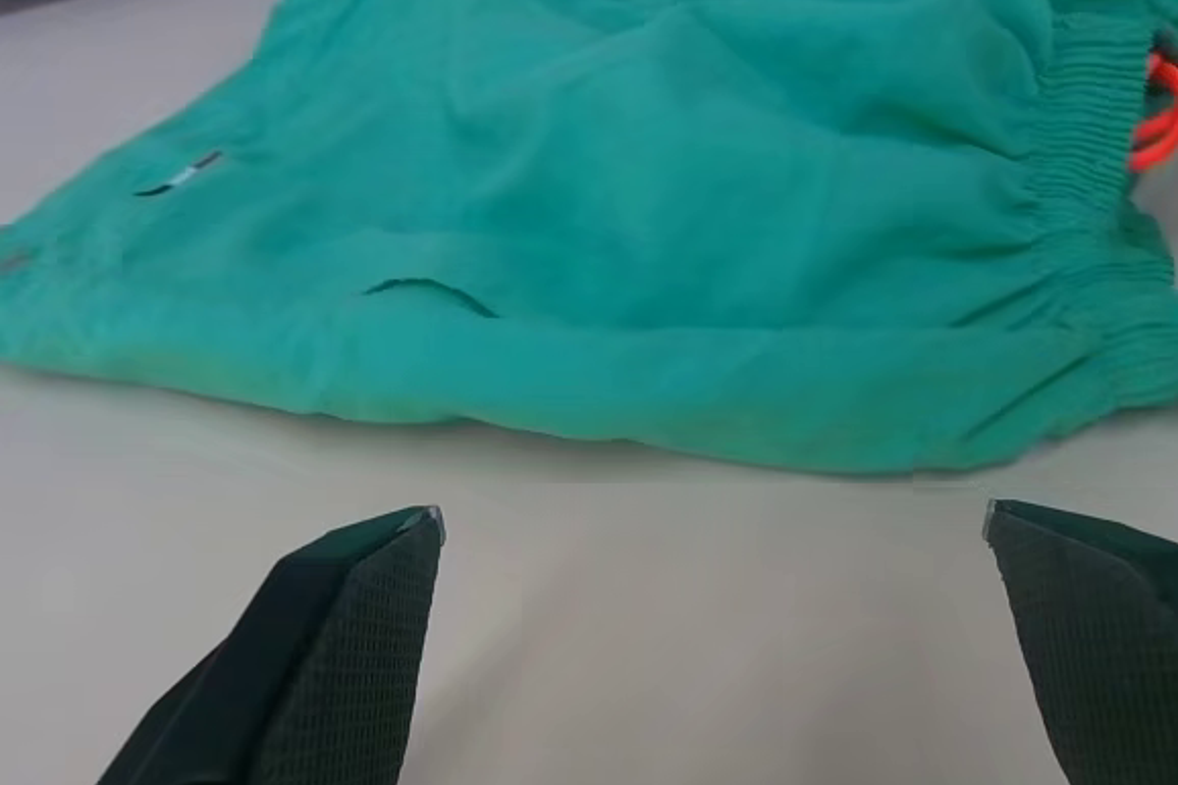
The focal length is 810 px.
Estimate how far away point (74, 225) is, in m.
0.24
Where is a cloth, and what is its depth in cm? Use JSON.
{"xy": [777, 215], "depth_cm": 19.0}
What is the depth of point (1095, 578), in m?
0.08
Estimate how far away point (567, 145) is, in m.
0.21
